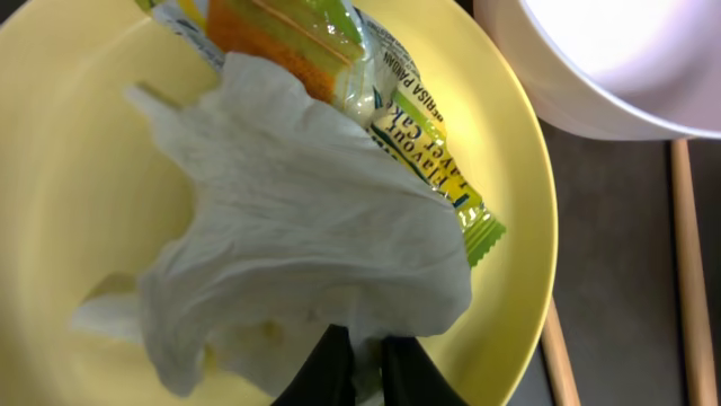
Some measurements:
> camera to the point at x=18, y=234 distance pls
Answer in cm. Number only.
11.4
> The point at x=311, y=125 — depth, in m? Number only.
0.105
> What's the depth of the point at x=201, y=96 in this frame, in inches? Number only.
4.6
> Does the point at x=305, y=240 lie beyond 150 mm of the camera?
no
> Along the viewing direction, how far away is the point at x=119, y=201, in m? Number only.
0.121
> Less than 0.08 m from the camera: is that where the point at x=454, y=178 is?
no
